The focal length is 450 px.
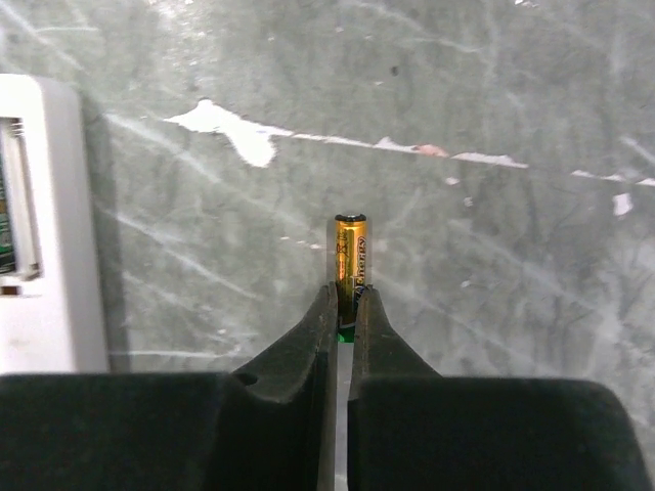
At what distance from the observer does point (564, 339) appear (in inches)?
6.12

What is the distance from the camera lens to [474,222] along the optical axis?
0.15 meters

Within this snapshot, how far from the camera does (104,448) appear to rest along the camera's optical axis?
3.2 centimetres

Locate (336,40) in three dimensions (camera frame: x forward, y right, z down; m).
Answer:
(0.136, 0.003, -0.063)

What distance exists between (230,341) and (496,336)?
9.5 cm

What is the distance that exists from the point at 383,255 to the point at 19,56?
0.13 m

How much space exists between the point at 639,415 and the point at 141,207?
0.650 feet

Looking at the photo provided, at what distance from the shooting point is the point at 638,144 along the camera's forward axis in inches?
5.47

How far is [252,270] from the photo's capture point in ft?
0.50

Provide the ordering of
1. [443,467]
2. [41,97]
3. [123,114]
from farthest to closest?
1. [123,114]
2. [41,97]
3. [443,467]

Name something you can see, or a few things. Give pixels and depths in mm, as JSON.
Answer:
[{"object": "remote", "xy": [23, 308], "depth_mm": 137}, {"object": "desk", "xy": [561, 123], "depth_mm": 139}, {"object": "gold battery", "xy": [351, 251], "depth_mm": 143}]

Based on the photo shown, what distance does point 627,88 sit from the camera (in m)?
0.14

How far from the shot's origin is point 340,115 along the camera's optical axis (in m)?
0.14

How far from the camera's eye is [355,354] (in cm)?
9.1

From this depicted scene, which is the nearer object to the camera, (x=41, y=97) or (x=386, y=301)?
(x=41, y=97)

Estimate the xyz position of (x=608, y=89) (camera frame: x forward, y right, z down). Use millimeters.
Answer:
(136, 91, -51)

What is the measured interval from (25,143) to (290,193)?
73 mm

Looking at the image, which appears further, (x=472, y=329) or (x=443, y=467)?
(x=472, y=329)
